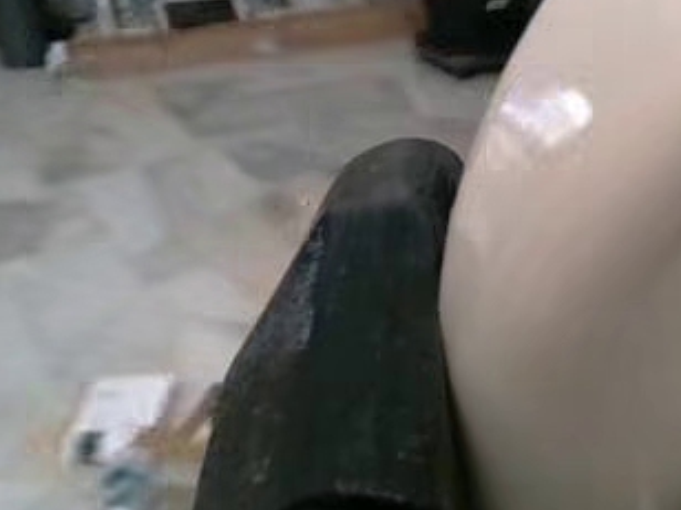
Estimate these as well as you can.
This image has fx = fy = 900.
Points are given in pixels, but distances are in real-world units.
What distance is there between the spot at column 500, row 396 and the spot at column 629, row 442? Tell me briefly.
Estimated: 0.9 cm.

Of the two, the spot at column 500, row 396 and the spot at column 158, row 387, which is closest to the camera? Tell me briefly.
The nearer one is the spot at column 500, row 396.

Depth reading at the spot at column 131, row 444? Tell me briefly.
About 114.2 cm from the camera.

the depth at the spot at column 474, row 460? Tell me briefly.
Around 6.3 cm.

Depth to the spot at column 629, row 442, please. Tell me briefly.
Around 5.8 cm.

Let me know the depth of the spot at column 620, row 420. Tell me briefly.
I'd estimate 5.7 cm.

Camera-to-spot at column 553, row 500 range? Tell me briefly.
That's 6.1 cm.

